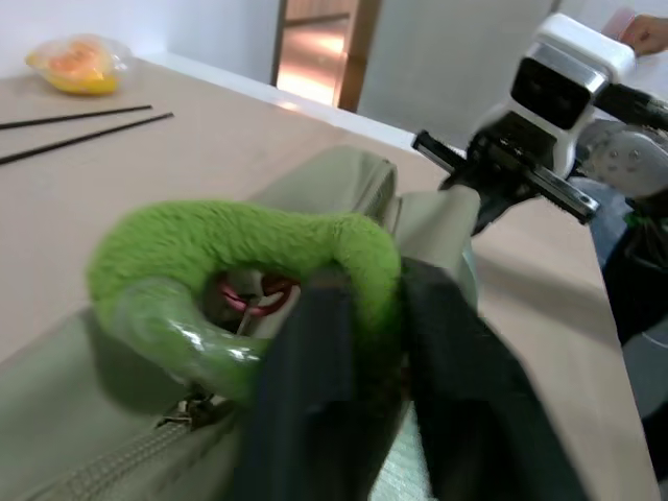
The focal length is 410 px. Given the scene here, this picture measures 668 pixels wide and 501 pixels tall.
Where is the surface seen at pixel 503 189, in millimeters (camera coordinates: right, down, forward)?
(99, -36, 243)

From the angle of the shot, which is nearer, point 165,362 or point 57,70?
point 165,362

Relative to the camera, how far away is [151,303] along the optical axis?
3.32 inches

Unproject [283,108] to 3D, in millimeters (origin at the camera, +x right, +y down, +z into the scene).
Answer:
(-82, -219, 627)

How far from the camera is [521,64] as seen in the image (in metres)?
0.210

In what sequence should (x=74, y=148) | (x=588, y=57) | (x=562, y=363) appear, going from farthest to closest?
(x=74, y=148), (x=562, y=363), (x=588, y=57)

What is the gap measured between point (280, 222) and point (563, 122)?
18.7 cm

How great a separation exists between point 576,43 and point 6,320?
13.40 inches

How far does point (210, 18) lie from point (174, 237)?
85.8 cm

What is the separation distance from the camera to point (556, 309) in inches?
14.58

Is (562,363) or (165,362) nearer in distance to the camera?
(165,362)

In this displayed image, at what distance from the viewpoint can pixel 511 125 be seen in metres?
0.237

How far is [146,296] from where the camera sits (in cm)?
8.5

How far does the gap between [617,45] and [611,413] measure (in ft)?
0.788

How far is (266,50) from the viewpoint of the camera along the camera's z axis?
3.376ft

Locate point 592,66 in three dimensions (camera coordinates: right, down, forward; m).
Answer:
(0.123, -0.089, 0.196)

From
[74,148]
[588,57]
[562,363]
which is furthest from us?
[74,148]

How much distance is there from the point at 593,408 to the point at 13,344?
0.371 m

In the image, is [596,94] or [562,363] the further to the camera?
[562,363]

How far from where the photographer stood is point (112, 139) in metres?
0.438

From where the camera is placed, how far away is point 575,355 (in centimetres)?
32.8

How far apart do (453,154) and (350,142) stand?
331 millimetres

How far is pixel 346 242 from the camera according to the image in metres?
0.092
